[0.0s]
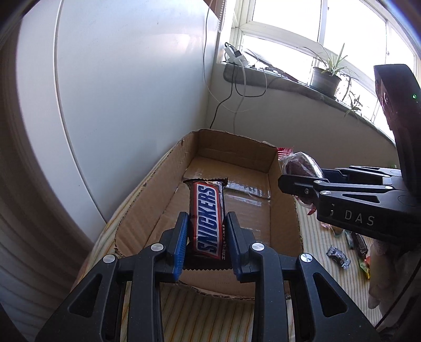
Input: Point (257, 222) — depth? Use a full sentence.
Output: The depth of point (257, 222) is 22.1 cm.
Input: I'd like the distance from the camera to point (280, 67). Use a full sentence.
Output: The range from the camera to point (280, 67) is 102.4 cm.
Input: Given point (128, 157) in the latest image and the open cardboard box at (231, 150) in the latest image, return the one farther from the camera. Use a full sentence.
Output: From the camera's viewpoint, the farther of point (128, 157) in the latest image and the open cardboard box at (231, 150) in the latest image is the open cardboard box at (231, 150) in the latest image.
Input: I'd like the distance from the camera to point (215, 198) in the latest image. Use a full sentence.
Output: The picture puts point (215, 198) in the latest image at a depth of 11.9 cm.
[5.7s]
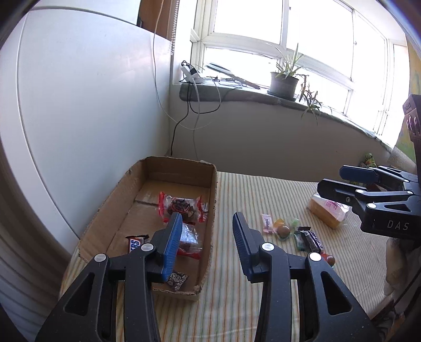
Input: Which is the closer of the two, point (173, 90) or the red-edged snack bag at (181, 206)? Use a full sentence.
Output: Point (173, 90) and the red-edged snack bag at (181, 206) differ in depth, and the closer of them is the red-edged snack bag at (181, 206).
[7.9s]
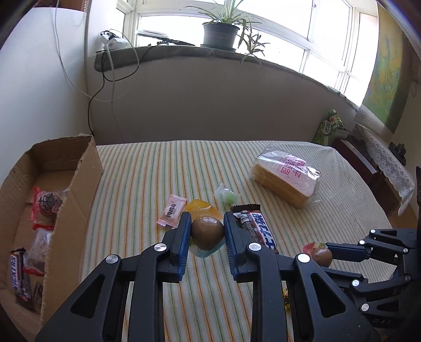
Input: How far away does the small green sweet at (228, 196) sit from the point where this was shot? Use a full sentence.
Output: The small green sweet at (228, 196) is at a depth of 21.4 cm.
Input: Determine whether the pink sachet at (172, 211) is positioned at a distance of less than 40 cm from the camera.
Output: Yes.
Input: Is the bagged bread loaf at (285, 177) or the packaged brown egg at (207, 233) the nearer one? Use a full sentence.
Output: Comparing the bagged bread loaf at (285, 177) and the packaged brown egg at (207, 233), the smaller distance from the camera belongs to the packaged brown egg.
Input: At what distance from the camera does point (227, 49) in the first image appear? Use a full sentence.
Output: As far as I can tell, point (227, 49) in the first image is 55.8 cm from the camera.
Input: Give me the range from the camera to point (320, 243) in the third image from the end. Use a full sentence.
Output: From where the picture was taken, point (320, 243) in the third image from the end is about 19.7 cm away.
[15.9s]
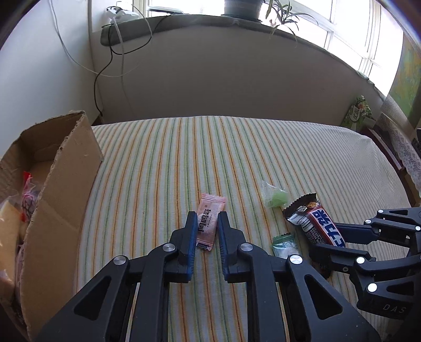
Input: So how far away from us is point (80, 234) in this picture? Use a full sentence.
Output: Measured from the camera, point (80, 234) is 10.5 cm away.
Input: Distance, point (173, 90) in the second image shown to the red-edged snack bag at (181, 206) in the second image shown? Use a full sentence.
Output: Between point (173, 90) in the second image shown and the red-edged snack bag at (181, 206) in the second image shown, the distance is 55.4 cm.
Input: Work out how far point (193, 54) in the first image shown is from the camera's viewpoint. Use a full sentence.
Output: The distance between the lens and point (193, 54) in the first image shown is 32.9 cm.
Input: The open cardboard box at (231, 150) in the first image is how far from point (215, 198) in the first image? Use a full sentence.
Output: The distance of point (215, 198) in the first image from the open cardboard box at (231, 150) in the first image is about 20.5 cm.
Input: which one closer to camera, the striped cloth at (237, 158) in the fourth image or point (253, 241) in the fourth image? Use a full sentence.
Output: Comparing the striped cloth at (237, 158) in the fourth image with point (253, 241) in the fourth image, the nearer to the camera is point (253, 241) in the fourth image.
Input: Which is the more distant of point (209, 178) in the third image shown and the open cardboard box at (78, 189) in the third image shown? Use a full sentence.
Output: Between point (209, 178) in the third image shown and the open cardboard box at (78, 189) in the third image shown, the object deeper in the scene is point (209, 178) in the third image shown.
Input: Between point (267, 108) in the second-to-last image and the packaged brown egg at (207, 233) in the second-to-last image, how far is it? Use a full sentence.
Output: The packaged brown egg at (207, 233) in the second-to-last image and point (267, 108) in the second-to-last image sit about 68.2 cm from each other.
